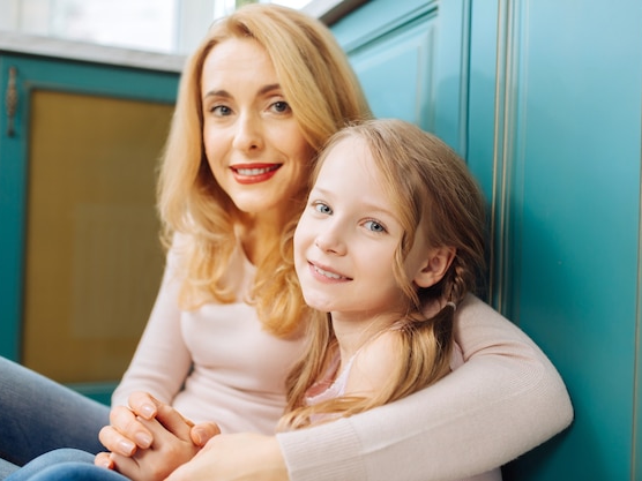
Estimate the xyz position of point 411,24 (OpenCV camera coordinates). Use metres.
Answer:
(0.15, -0.36, 1.06)

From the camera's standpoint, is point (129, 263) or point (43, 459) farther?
point (129, 263)

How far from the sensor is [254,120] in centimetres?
96

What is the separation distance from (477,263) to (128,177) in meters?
1.20

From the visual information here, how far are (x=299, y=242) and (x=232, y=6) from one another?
1216 millimetres

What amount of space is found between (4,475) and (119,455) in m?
0.15

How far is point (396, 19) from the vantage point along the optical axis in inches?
43.2

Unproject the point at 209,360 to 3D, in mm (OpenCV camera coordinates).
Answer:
(-187, 201, 1061)

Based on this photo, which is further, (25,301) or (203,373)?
(25,301)

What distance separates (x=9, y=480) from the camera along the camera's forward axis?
0.63 m

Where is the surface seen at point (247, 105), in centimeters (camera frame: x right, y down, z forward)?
(-11, -20, 96)

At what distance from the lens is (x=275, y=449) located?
2.07 ft

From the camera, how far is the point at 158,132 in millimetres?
1797

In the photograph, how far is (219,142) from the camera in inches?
39.0

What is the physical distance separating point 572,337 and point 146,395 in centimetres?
53

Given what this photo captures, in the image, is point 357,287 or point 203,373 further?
point 203,373

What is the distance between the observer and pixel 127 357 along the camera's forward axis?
5.79 feet

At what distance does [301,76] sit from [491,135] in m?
0.29

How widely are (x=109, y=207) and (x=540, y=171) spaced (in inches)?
50.4

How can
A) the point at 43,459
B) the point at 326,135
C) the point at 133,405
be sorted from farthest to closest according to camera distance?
the point at 326,135, the point at 133,405, the point at 43,459

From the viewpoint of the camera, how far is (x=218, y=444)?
2.24 ft

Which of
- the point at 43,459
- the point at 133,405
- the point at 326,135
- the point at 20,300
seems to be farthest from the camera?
the point at 20,300

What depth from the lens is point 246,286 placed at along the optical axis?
106 cm
